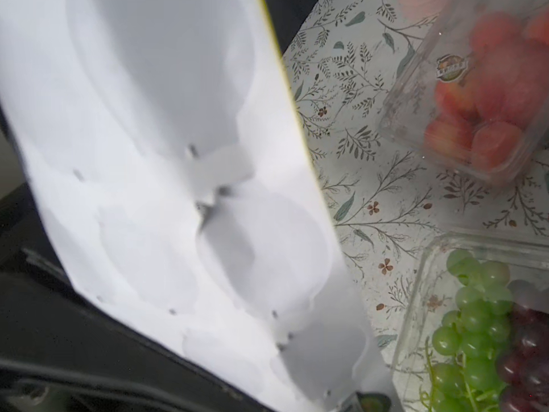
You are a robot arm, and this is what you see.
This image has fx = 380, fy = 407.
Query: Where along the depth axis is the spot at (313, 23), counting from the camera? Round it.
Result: 60 centimetres
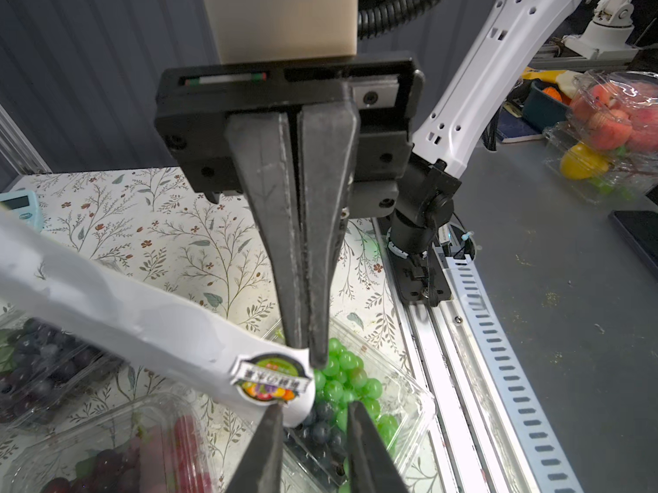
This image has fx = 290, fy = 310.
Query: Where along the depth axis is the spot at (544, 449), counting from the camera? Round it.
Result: 31 centimetres
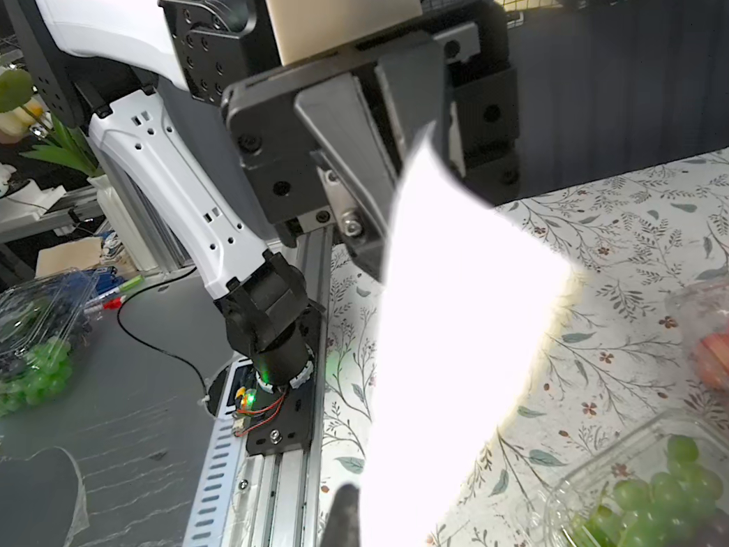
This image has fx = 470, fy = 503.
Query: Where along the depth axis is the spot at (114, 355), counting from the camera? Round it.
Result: 69 centimetres
